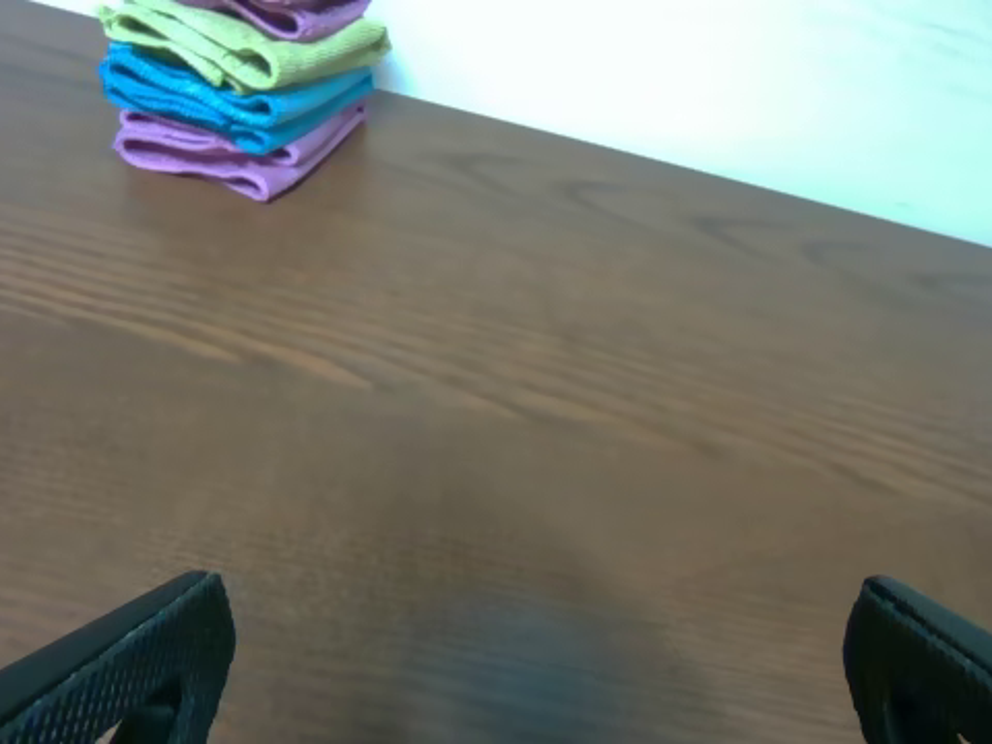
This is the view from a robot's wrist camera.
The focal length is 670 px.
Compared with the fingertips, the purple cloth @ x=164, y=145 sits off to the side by 8.7 inches left.
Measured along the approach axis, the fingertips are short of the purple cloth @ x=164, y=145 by 13.7 inches.
